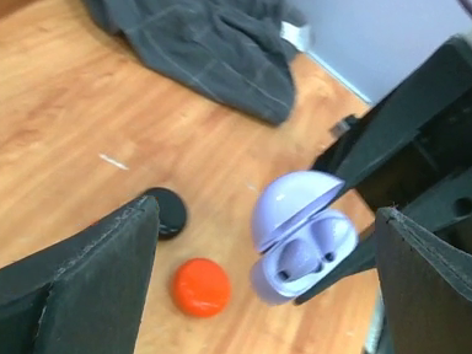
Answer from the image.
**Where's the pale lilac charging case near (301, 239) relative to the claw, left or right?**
right

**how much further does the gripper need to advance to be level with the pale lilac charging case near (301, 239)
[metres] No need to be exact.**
roughly 0.01 metres

